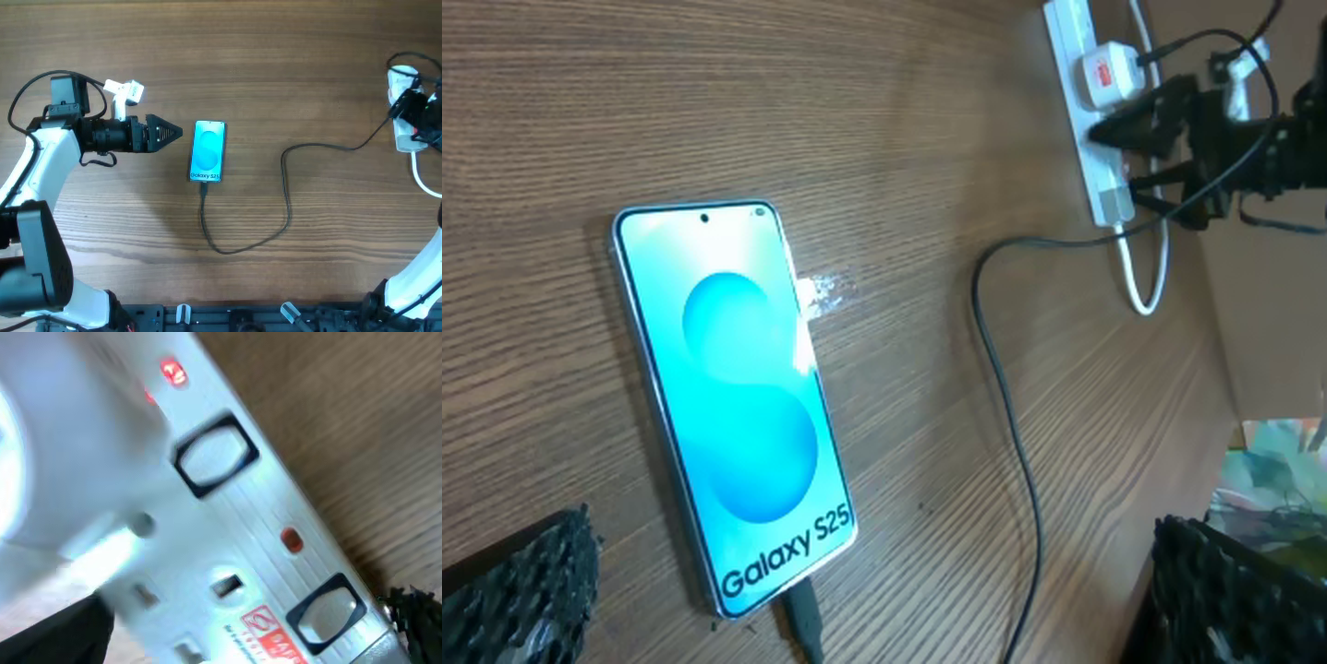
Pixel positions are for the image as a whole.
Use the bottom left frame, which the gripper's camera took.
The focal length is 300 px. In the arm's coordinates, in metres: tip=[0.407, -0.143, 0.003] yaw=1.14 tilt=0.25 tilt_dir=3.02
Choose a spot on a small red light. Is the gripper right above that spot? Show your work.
Small red light: pixel (172, 371)
Where the gripper would land: (259, 607)
Gap right in the picture ~ -0.022 m
Gap up in the picture ~ 0.069 m
Picture right, in the arm's axes = (cos(yaw), sin(yaw)) = (cos(1.14), sin(1.14)) = (0.418, 0.909)
Picture up, in the arm's axes = (-sin(yaw), cos(yaw)) = (-0.909, 0.418)
Move = gap right * picture right + gap up * picture up = -0.022 * (0.418, 0.909) + 0.069 * (-0.909, 0.418) = (-0.072, 0.009) m
Goal = tip + move = (0.407, -0.143) + (-0.072, 0.009) = (0.335, -0.134) m
Distance to move = sqrt((-0.072)**2 + 0.009**2) = 0.073 m
Lined up (within 0.02 m)? 0.073 >= 0.02, so no
